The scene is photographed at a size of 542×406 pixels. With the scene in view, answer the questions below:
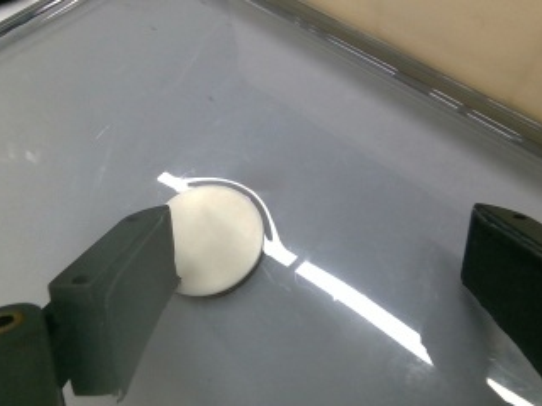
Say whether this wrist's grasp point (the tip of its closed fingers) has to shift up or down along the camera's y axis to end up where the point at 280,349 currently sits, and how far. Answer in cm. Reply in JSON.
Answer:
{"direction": "down", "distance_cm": 3.3}

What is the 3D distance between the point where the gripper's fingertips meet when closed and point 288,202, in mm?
12

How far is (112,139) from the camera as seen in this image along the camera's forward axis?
138mm

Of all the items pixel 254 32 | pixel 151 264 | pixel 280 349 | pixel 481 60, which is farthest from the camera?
pixel 254 32

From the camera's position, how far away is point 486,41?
115mm

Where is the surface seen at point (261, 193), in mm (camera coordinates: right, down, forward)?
(-3, -3, 121)

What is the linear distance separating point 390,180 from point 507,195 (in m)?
0.036

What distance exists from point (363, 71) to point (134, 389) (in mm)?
131

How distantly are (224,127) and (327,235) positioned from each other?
0.185 feet

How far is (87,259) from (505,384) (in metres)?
0.100

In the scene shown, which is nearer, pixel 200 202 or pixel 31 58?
pixel 200 202

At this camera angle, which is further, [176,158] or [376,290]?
[176,158]

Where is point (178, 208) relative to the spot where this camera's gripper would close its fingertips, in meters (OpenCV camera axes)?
(-0.042, -0.005, 0.004)

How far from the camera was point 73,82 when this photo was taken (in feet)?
0.506

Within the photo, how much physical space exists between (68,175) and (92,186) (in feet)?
0.037

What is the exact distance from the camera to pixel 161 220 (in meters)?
0.082

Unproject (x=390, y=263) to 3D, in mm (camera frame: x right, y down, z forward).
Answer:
(35, 18, 106)

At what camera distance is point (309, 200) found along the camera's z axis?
11.8cm

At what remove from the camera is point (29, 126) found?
14.4 cm

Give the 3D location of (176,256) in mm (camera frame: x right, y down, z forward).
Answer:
(-27, 15, 108)

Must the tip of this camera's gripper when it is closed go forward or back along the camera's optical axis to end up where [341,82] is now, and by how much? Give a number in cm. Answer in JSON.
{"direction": "forward", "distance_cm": 2.9}

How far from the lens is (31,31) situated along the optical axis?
0.172 metres

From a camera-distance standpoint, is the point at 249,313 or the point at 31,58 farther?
the point at 31,58

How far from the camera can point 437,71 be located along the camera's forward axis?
13.6 cm

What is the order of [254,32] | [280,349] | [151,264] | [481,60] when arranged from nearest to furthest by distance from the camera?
[151,264]
[280,349]
[481,60]
[254,32]

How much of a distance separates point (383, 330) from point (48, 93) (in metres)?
0.154

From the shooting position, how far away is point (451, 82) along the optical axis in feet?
0.438
